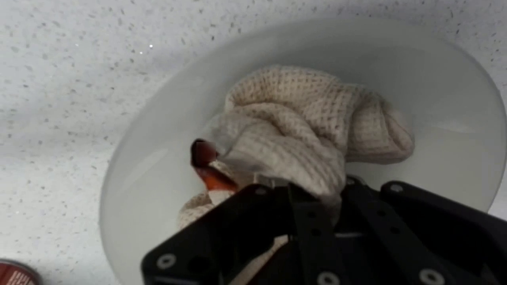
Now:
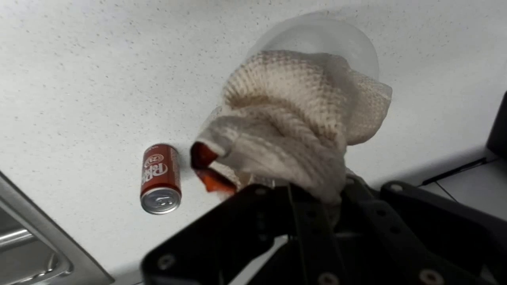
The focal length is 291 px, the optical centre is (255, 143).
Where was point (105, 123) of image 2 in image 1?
out of view
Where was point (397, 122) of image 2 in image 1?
hidden
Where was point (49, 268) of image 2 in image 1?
out of view
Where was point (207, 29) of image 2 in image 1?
[88, 35]
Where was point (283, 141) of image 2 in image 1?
moved
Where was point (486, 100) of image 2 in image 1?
out of view
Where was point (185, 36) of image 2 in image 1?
[32, 44]
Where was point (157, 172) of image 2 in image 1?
out of view
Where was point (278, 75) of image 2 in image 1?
moved
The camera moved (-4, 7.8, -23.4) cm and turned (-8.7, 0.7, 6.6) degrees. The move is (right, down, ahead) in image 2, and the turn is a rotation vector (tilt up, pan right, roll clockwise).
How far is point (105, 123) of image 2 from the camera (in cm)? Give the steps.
Same point in image 1: out of view, so can't triangulate
Depth ≈ 42.8 cm
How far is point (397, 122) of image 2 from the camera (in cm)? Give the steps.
Same point in image 1: hidden, so can't triangulate
Depth ≈ 57.0 cm
